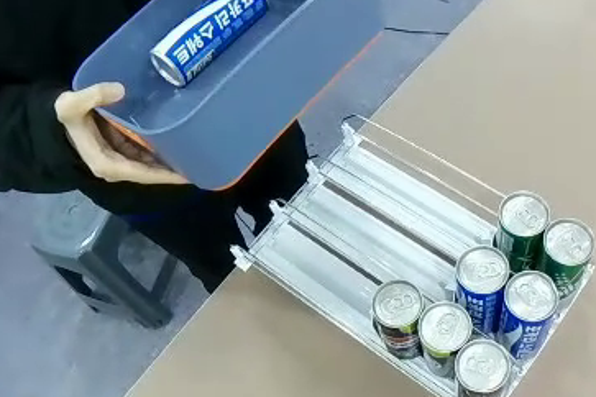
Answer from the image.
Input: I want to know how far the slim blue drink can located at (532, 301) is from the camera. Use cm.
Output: 53.3
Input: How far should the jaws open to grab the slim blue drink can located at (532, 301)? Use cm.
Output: 4.7
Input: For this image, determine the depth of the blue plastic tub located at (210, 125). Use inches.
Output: 18.0
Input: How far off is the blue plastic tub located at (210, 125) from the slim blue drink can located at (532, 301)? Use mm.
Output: 327
